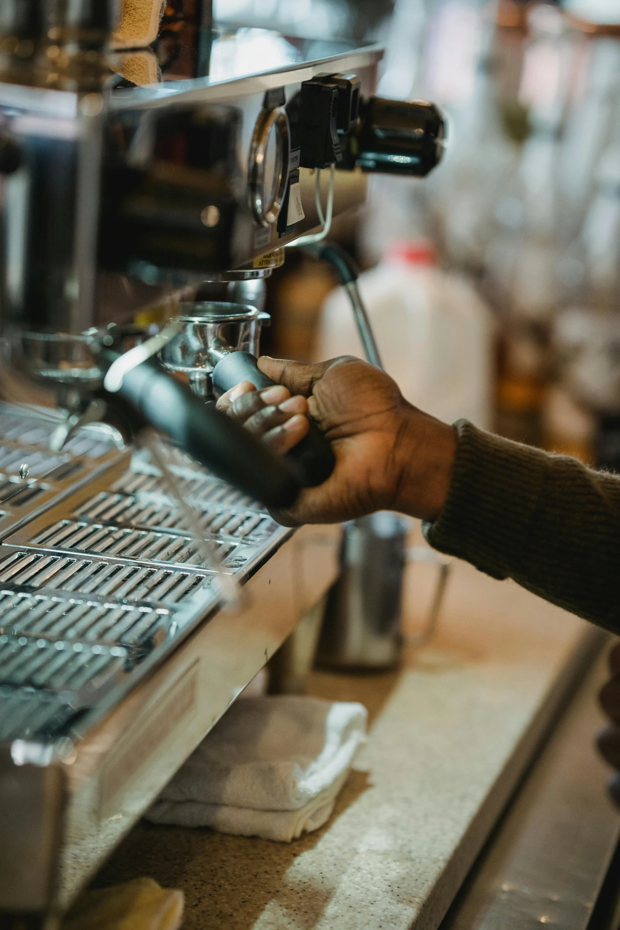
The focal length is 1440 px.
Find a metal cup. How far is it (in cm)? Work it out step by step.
Pixel: (374, 596)
Endpoints: (353, 667), (396, 514)
Apparent size = sqrt((396 - 353)^2 + (667 - 514)^2) = 159 px
Actual size: about 13.2 cm
Distance from the camera = focal length * actual size / apparent size = 1440 * 13.2 / 159 = 119.5 cm
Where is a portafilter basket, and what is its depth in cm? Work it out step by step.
Pixel: (211, 339)
Endpoints: (168, 370), (255, 307)
Apparent size = sqrt((255 - 168)^2 + (370 - 307)^2) = 107 px
Actual size: about 6.7 cm
Distance from the camera = focal length * actual size / apparent size = 1440 * 6.7 / 107 = 90.2 cm
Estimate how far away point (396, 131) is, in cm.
100.1
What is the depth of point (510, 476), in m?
0.878
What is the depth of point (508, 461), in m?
0.884
